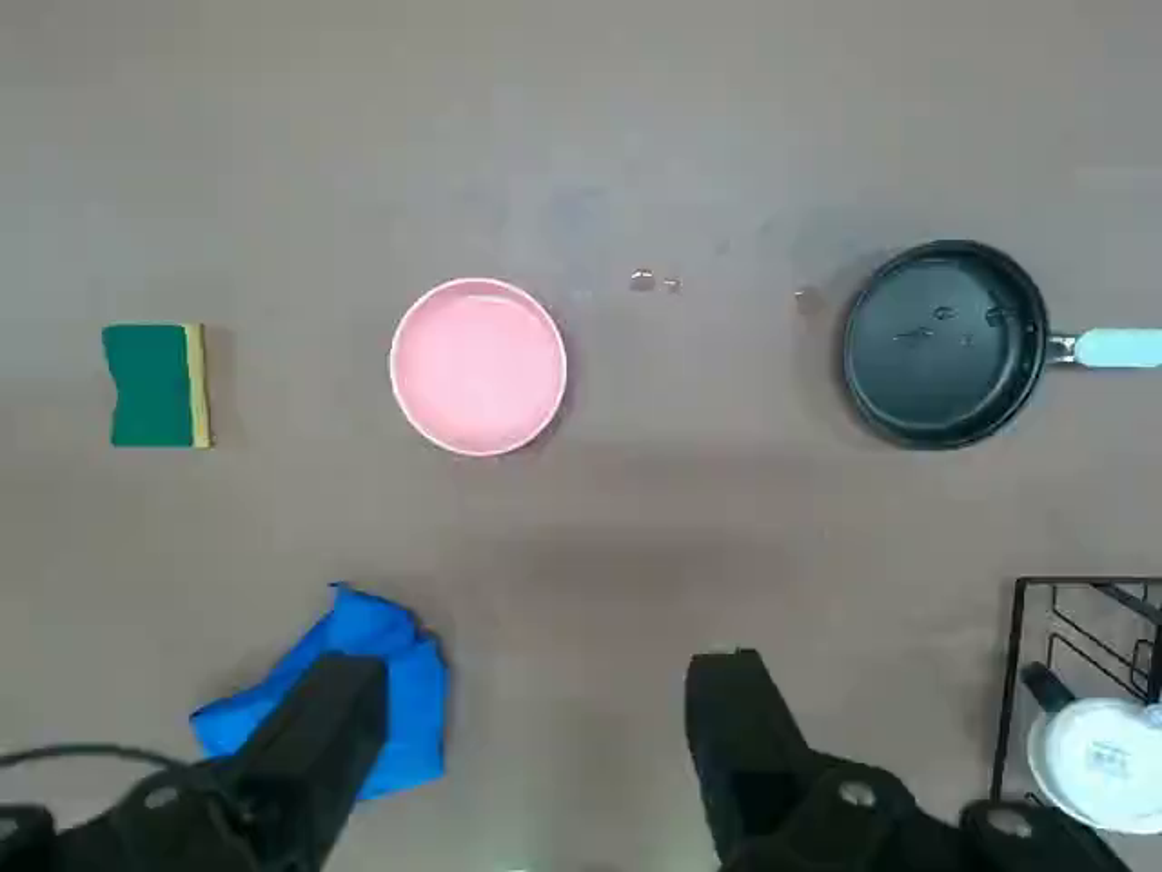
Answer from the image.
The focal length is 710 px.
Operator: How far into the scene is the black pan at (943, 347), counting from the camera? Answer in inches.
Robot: 22.6 inches.
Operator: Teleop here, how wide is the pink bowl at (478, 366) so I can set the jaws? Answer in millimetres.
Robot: 137 millimetres.
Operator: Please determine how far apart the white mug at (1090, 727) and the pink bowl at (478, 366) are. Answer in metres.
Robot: 0.517 metres.
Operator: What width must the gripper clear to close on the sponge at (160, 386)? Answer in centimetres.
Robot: 7.5 centimetres.
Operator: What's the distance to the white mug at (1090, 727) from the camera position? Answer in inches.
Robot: 19.1 inches.
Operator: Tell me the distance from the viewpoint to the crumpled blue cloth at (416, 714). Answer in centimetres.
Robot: 59.9 centimetres.
